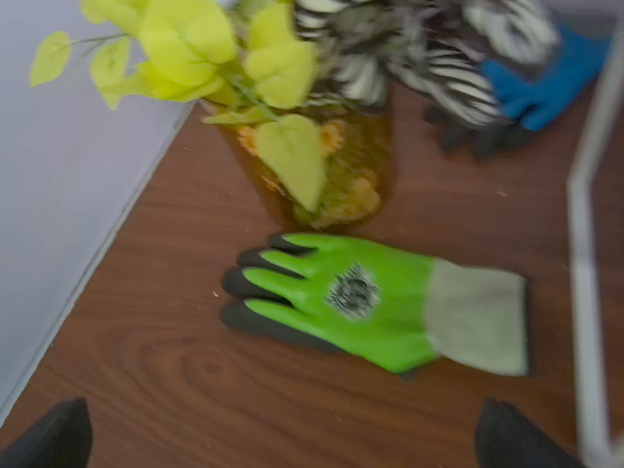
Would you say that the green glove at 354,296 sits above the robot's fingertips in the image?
Yes.
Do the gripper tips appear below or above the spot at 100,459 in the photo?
In the photo, the gripper tips are above the spot at 100,459.
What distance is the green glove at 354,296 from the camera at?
Maybe 12.7 inches.
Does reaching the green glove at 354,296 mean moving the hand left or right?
The answer is right.
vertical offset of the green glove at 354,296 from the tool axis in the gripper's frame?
Move the gripper 5.4 inches down.
